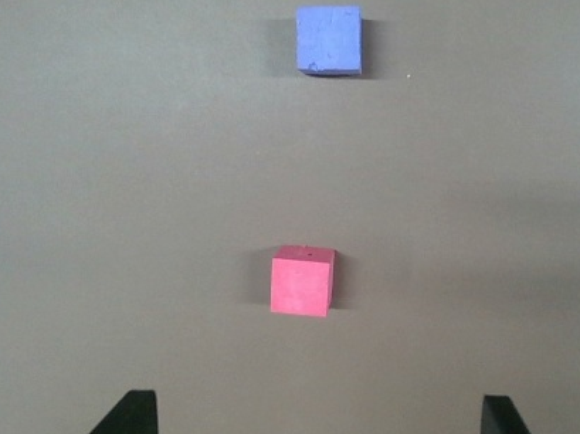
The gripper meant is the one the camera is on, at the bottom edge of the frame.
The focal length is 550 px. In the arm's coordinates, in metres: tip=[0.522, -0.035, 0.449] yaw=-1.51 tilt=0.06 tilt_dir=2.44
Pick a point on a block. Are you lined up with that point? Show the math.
Block: at (329, 31)
Spot straight below the gripper: (363, 220)
Gap right in the picture ~ -0.026 m
Gap up in the picture ~ 0.193 m
Picture right, in the arm's axes = (cos(yaw), sin(yaw)) = (cos(-1.51), sin(-1.51)) = (0.061, -0.998)
Picture up, in the arm's axes = (-sin(yaw), cos(yaw)) = (0.998, 0.061)
Move = gap right * picture right + gap up * picture up = -0.026 * (0.061, -0.998) + 0.193 * (0.998, 0.061) = (0.191, 0.038) m
New position = tip + move = (0.522, -0.035) + (0.191, 0.038) = (0.713, 0.003) m
Distance to move = sqrt(0.191**2 + 0.038**2) = 0.195 m
Lined up (within 0.02 m)? 0.195 >= 0.02, so no
